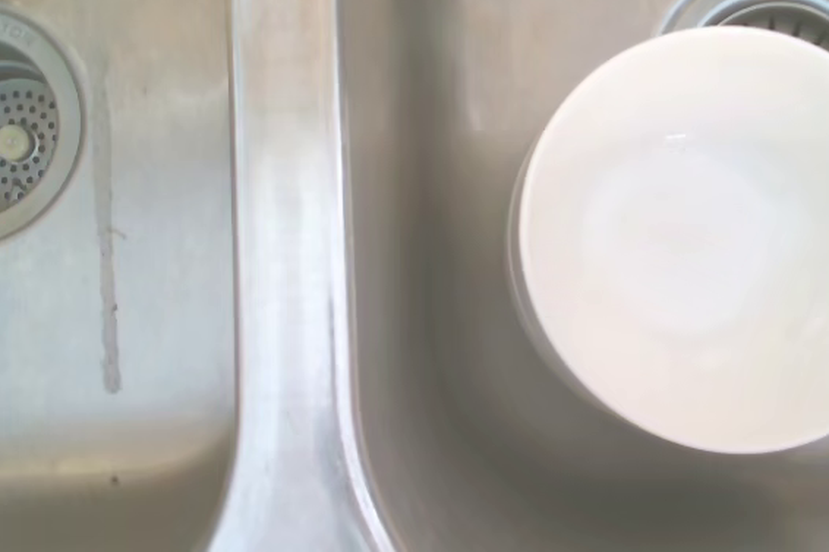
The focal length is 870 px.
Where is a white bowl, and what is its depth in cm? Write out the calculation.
Pixel: (715, 236)
Opposite edges: (717, 27), (717, 451)
Size in the image = 451 - 27 = 424 px
Physical size ~ 15.2 cm
Distance from the camera = focal length * physical size / size in the image = 870 * 15.2 / 424 = 31.2 cm
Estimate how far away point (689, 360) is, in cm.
32.7
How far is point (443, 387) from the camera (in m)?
0.428
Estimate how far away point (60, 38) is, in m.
0.450
